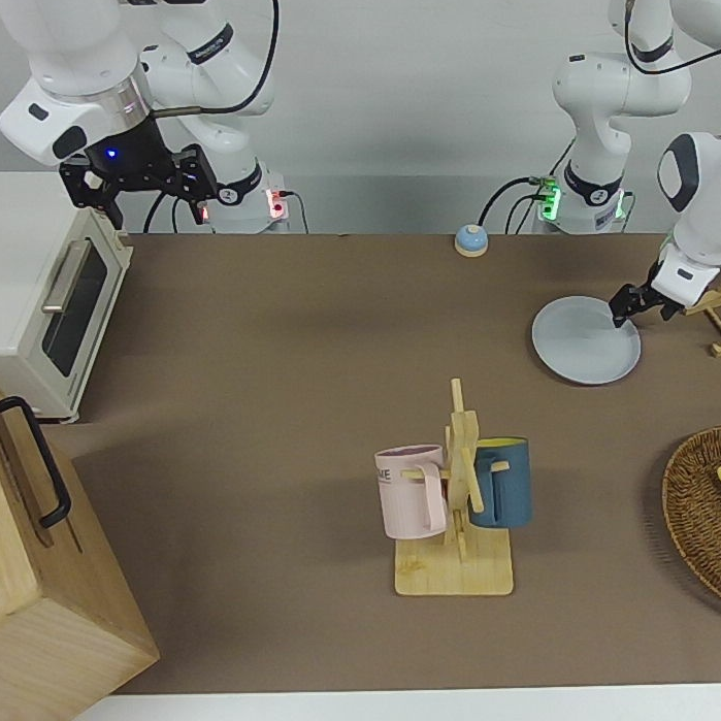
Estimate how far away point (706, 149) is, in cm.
84.0
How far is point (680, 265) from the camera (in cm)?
88.9
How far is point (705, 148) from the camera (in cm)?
84.1
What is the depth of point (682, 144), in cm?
86.1
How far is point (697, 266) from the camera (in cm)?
88.4
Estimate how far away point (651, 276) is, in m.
0.972
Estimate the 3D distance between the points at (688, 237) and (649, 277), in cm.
11.8
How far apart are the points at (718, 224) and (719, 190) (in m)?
0.045
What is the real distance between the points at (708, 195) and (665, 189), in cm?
8.3
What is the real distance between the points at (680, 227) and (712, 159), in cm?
9.9
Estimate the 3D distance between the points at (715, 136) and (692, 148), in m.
0.039
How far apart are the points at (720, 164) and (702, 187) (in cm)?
3.6
